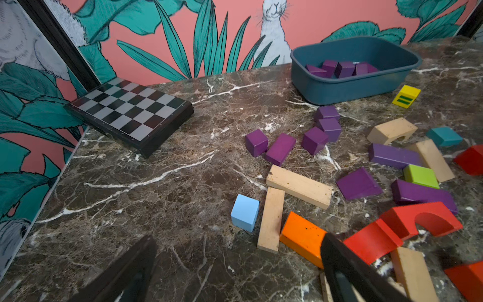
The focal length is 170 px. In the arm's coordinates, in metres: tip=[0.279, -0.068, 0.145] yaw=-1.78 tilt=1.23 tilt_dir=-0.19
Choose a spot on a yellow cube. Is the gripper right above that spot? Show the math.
Yellow cube: pixel (408, 93)
Where the gripper would land: (244, 280)
Offset right in the image: about 0.339 m
Offset up in the image: about 0.272 m
Image right, in the arm's axes = (cos(yaw), sin(yaw)) = (cos(-1.78), sin(-1.78)) = (-0.208, -0.978)
Image up, in the arm's axes = (-sin(yaw), cos(yaw)) = (0.978, -0.208)
Move = offset right * image right + offset up * image up = 0.339 * (-0.208, -0.978) + 0.272 * (0.978, -0.208) = (0.196, -0.388) m
Goal = tip + move = (0.279, -0.068) + (0.196, -0.388) = (0.475, -0.456) m
Length of the move = sqrt(0.196^2 + (-0.388)^2) = 0.435 m
Lined up (within 0.02 m)? 0.435 >= 0.02, so no
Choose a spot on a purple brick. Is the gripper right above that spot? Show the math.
Purple brick: pixel (277, 153)
Where the gripper would land: (244, 280)
Offset right in the image: about 0.062 m
Offset up in the image: about 0.157 m
Image right, in the arm's axes = (cos(yaw), sin(yaw)) = (cos(-1.78), sin(-1.78)) = (-0.208, -0.978)
Image up, in the arm's axes = (-sin(yaw), cos(yaw)) = (0.978, -0.208)
Move = offset right * image right + offset up * image up = 0.062 * (-0.208, -0.978) + 0.157 * (0.978, -0.208) = (0.141, -0.093) m
Goal = tip + move = (0.279, -0.068) + (0.141, -0.093) = (0.420, -0.161) m
Length of the move = sqrt(0.141^2 + (-0.093)^2) = 0.169 m
Lined up (within 0.02 m)? 0.169 >= 0.02, so no
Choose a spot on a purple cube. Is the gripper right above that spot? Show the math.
Purple cube: pixel (316, 139)
Where the gripper would land: (244, 280)
Offset right in the image: about 0.125 m
Offset up in the image: about 0.170 m
Image right, in the arm's axes = (cos(yaw), sin(yaw)) = (cos(-1.78), sin(-1.78)) = (-0.208, -0.978)
Image up, in the arm's axes = (-sin(yaw), cos(yaw)) = (0.978, -0.208)
Move = offset right * image right + offset up * image up = 0.125 * (-0.208, -0.978) + 0.170 * (0.978, -0.208) = (0.140, -0.158) m
Goal = tip + move = (0.279, -0.068) + (0.140, -0.158) = (0.419, -0.226) m
Length of the move = sqrt(0.140^2 + (-0.158)^2) = 0.211 m
Lined up (within 0.02 m)? 0.211 >= 0.02, so no
